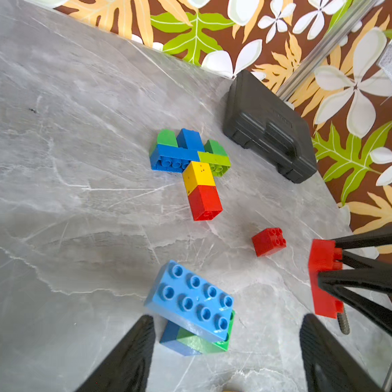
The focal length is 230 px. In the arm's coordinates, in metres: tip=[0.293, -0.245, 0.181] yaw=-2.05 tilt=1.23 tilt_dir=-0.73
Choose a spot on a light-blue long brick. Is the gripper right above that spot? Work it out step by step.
Light-blue long brick: pixel (193, 298)
Where the gripper would land: (117, 363)
Gap right in the image: about 0.019 m
Gap up in the image: about 0.033 m
Image right, in the arm's axes = (cos(yaw), sin(yaw)) = (cos(-2.05), sin(-2.05)) = (-0.461, -0.887)
Image up, in the arm's axes = (-sin(yaw), cos(yaw)) = (0.887, -0.461)
Move = gap right * image right + gap up * image up = 0.019 * (-0.461, -0.887) + 0.033 * (0.887, -0.461) = (0.021, -0.032) m
New position = tip + move = (0.293, -0.245) + (0.021, -0.032) = (0.314, -0.277) m
Distance to move = sqrt(0.021^2 + (-0.032)^2) = 0.038 m
Lined up (within 0.02 m)? 0.038 >= 0.02, so no
